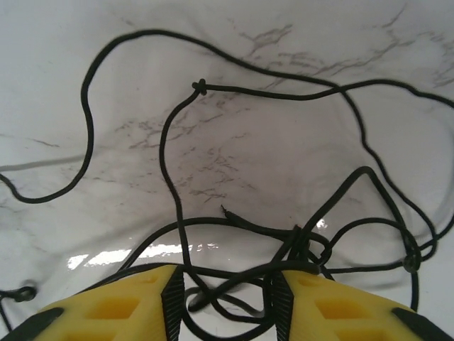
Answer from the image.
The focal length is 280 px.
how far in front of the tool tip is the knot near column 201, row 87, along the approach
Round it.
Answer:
approx. 4 centimetres
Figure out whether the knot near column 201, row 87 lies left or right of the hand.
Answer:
left
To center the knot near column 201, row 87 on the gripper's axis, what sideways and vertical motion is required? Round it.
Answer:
left 1 centimetre / up 6 centimetres
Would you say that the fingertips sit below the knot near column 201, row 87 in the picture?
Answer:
yes
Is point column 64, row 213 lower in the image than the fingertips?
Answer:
no
